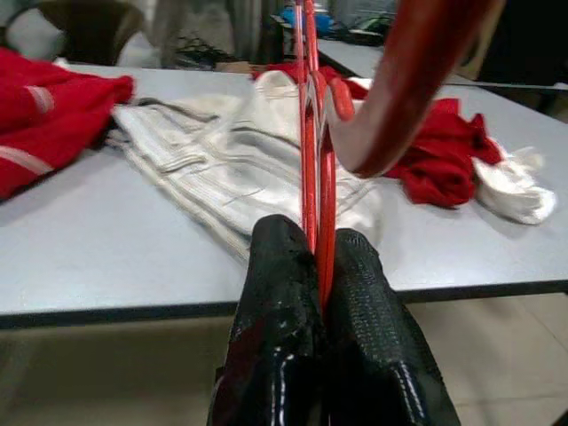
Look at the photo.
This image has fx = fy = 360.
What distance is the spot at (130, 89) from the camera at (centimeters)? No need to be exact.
47
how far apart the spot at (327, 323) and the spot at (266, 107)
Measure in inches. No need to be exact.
14
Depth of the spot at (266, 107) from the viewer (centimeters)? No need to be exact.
40
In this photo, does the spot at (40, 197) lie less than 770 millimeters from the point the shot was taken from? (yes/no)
yes
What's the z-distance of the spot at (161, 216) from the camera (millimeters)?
305
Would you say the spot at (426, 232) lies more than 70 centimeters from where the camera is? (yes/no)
no
